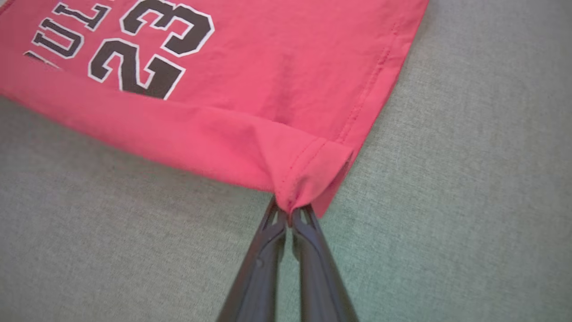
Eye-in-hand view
Distance of point (x=527, y=266) from the lens?

13.4 cm.

I want to know how far point (x=261, y=14) is from the camera.

16.8 cm.

Estimate the distance from the camera to point (x=334, y=57).

15.8 cm.

Where along the depth axis is point (x=54, y=46), counting from the camera?

17.1 cm.

